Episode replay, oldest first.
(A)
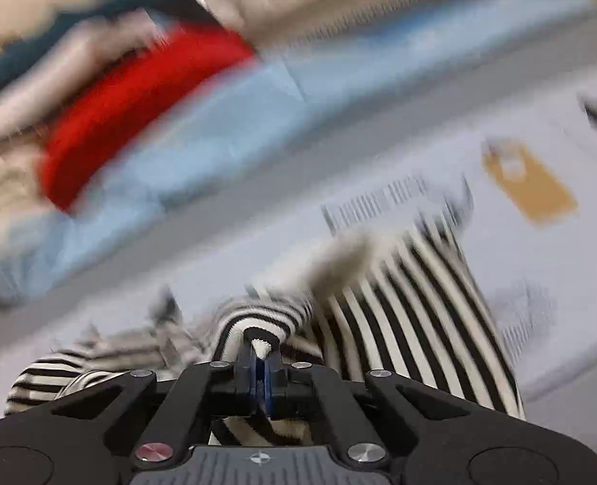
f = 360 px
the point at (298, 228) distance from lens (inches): 17
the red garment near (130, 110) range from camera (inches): 24
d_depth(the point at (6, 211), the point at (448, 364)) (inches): 20
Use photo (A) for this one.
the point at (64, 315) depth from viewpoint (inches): 24
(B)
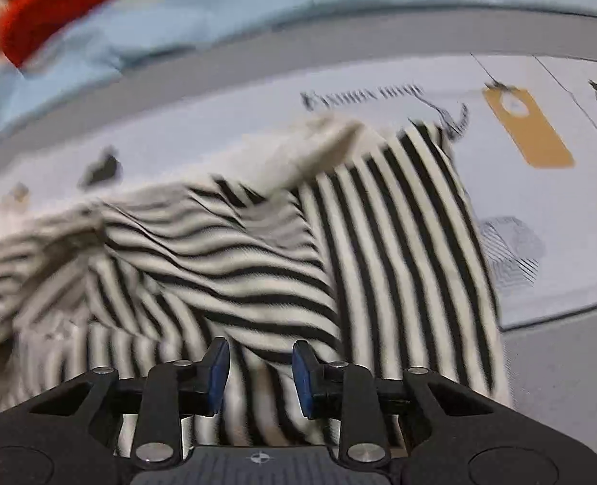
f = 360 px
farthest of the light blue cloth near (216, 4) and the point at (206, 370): light blue cloth near (216, 4)
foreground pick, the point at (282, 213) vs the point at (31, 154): point at (282, 213)
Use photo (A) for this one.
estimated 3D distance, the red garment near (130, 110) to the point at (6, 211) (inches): 20
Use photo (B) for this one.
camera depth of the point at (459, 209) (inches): 9
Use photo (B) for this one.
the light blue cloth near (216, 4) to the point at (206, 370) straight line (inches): 22
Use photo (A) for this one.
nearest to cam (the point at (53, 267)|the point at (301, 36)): point at (53, 267)
